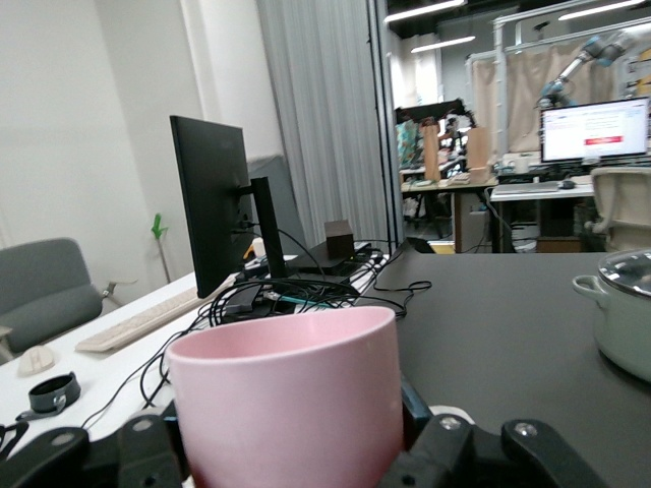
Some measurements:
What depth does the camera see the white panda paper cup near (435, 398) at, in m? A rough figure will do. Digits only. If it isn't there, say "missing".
missing
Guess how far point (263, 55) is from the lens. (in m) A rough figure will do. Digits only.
2.5
